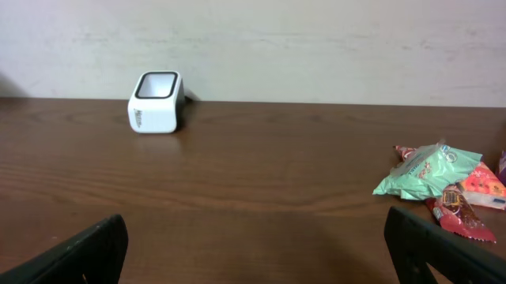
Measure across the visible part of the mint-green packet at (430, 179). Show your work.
Physical span ≈ 6.7 cm
Edge pixels: (412, 153), (441, 194)
Span in pixels = √((441 − 412)² + (194 − 153)²) = 50 px
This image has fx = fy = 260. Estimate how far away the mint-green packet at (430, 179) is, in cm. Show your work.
Distance from the camera = focal length × physical span / span in pixels = 260 × 6.7 / 50 = 34.8 cm
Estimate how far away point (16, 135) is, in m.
0.489
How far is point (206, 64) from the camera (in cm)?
56.9
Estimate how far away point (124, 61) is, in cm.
58.3
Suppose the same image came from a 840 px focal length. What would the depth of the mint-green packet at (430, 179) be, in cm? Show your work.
Distance from the camera = focal length × physical span / span in pixels = 840 × 6.7 / 50 = 112.6 cm
